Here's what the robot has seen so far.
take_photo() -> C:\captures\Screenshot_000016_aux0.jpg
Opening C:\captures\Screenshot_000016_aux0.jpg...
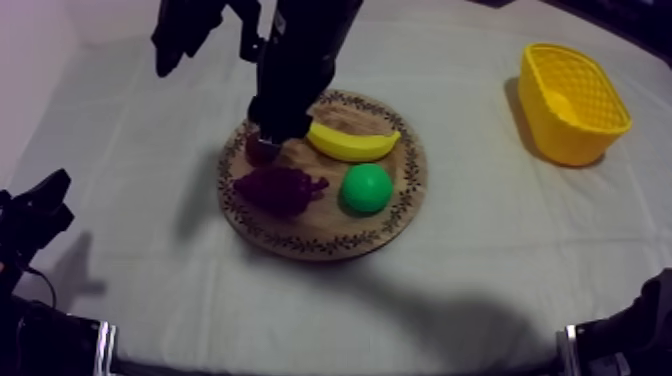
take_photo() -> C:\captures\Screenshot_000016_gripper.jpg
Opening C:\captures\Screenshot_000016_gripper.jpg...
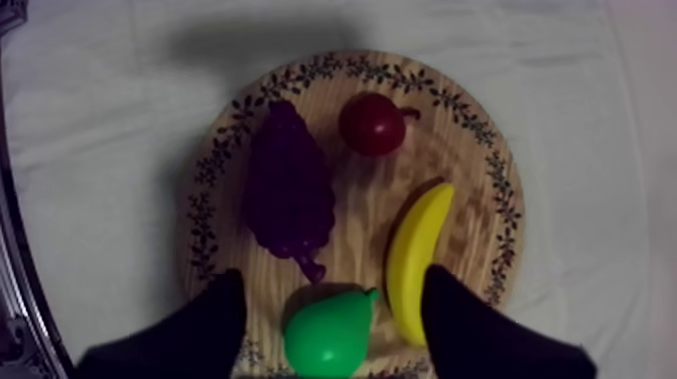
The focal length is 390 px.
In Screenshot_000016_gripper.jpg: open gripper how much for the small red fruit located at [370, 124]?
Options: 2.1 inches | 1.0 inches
2.1 inches
